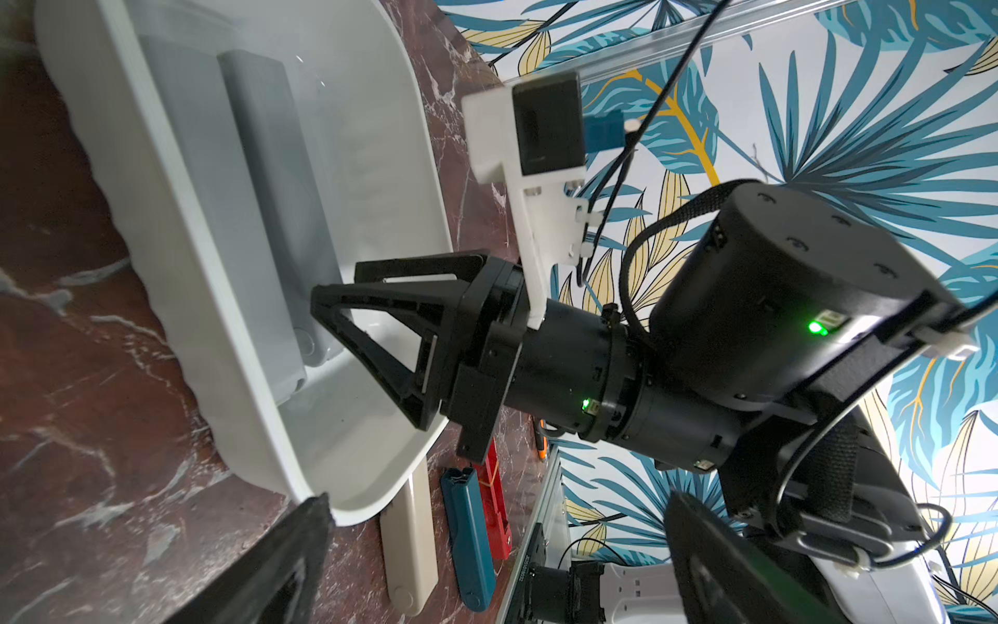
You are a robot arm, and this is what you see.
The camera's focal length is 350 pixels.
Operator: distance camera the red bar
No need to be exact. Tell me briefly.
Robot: About 40 centimeters.
